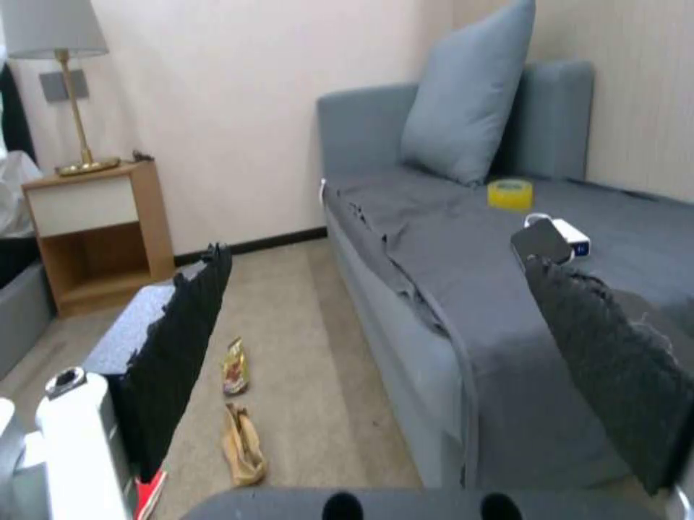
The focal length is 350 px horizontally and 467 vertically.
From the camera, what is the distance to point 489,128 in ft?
3.872

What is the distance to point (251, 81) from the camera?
175.6 centimetres

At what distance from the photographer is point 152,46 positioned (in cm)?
163.8

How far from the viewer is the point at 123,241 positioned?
1716mm

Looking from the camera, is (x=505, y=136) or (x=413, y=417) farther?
(x=505, y=136)

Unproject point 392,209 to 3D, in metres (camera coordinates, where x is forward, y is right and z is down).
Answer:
(1.043, 0.133, -0.116)

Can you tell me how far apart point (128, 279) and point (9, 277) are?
1.281 ft

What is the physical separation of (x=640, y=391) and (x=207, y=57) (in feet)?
6.350

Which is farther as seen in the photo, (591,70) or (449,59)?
(449,59)

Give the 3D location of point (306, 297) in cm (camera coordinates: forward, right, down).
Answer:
(144.7, -16.9, 11.2)

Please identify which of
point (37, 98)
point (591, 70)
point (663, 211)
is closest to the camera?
point (663, 211)

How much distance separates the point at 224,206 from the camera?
73.29 inches

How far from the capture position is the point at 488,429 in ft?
1.651

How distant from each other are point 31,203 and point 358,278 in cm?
134.9

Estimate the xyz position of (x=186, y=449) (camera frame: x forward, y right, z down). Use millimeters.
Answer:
(852, -392, 343)

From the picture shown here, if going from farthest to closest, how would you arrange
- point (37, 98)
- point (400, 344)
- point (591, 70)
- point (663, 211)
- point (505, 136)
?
1. point (37, 98)
2. point (505, 136)
3. point (591, 70)
4. point (663, 211)
5. point (400, 344)

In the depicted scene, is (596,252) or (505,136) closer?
(596,252)

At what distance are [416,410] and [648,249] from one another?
50.9 centimetres

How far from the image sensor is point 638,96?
96.8 centimetres

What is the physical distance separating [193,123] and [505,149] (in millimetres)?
1441

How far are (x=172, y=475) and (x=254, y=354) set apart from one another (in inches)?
15.55

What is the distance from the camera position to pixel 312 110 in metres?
1.845

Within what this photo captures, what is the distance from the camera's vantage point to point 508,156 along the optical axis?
1300 mm
